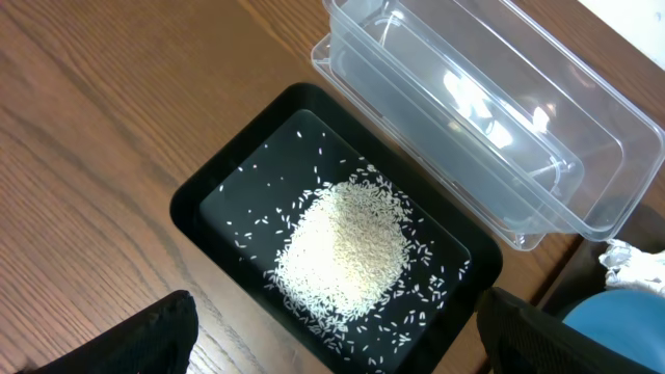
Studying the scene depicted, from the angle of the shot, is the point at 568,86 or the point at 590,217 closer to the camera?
the point at 590,217

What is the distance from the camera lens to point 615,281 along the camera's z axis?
1.157 feet

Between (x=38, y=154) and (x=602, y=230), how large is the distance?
0.513 meters

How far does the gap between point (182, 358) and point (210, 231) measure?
0.248m

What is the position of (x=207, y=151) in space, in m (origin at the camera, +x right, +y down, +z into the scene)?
(-0.133, -0.038, 0.349)

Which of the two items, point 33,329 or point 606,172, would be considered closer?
point 33,329

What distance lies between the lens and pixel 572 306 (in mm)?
350

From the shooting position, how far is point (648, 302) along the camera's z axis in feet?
1.134

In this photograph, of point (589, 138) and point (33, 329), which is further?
point (589, 138)

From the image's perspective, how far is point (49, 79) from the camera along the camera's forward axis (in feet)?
1.138

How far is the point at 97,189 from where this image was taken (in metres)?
0.327

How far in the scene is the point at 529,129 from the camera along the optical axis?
38.8cm

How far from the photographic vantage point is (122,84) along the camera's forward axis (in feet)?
1.164

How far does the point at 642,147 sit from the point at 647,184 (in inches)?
1.92

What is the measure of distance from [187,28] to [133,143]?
0.146 m

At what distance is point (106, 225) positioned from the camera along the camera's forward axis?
12.63 inches

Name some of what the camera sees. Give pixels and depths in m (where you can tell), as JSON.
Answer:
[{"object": "rice", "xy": [348, 244], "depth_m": 0.341}, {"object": "clear container", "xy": [488, 114]}]

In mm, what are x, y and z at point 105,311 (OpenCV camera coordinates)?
(-210, 113, 304)
